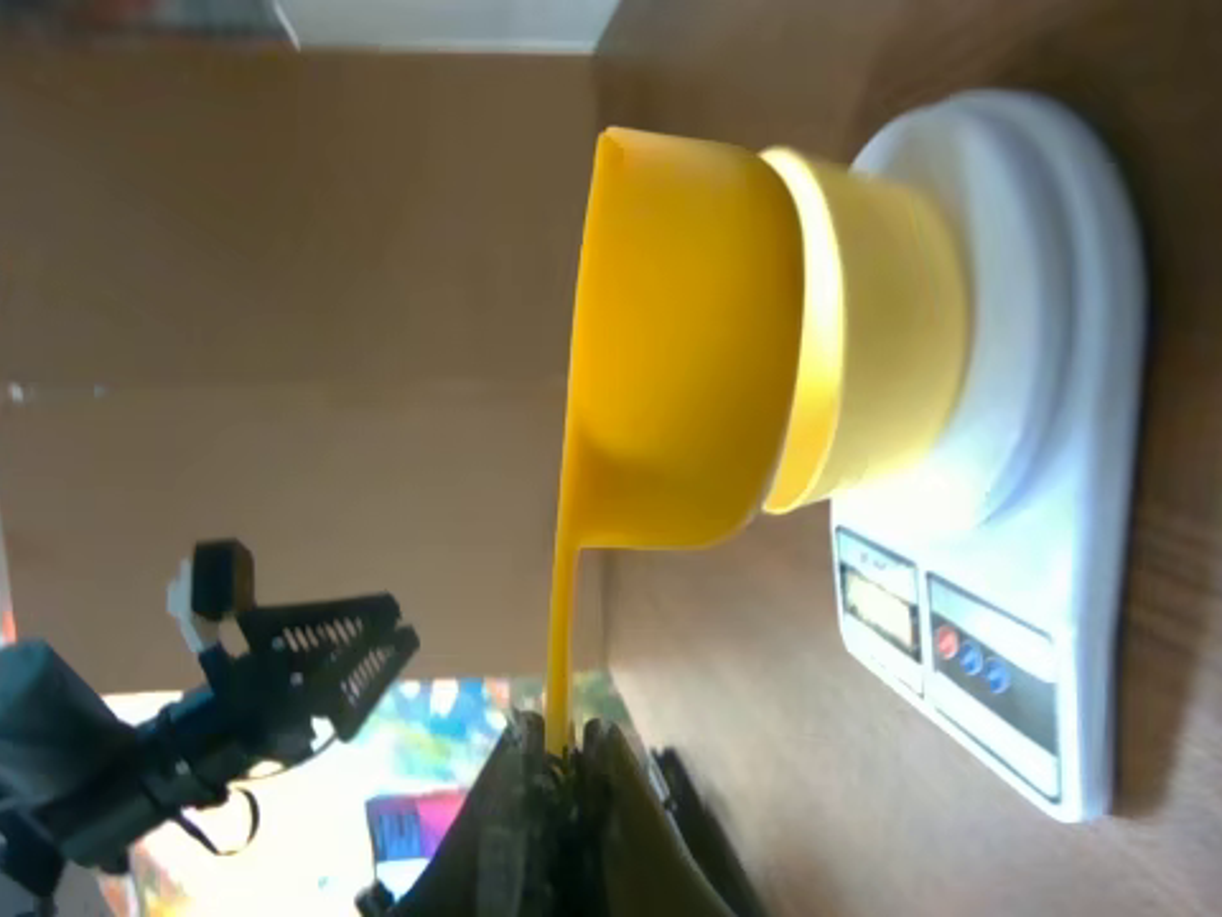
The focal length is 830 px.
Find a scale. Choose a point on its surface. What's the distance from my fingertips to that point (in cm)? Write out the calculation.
Where the fingertips would meet: pixel (573, 760), depth ≈ 9.5 cm
Scale: pixel (976, 538), depth ≈ 26.6 cm
Ahead = object depth - fingertip depth = 26.6 - 9.5 = 17.1 cm
Right of the fingertips ≈ 13.0 cm
Down from the fingertips ≈ -0.8 cm
Straight-line distance = √(ahead² + right² + down²) = √(17.1² + 13.0² + (-0.8)²) = 21.5 cm
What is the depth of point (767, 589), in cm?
52.3
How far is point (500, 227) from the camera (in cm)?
104.2
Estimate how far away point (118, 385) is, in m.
0.99
